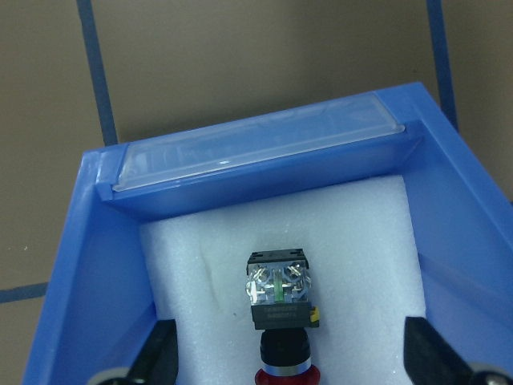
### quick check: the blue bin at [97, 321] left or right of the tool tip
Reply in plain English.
My answer: left.

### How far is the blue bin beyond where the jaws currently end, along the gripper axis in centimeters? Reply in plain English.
Approx. 1.8cm.

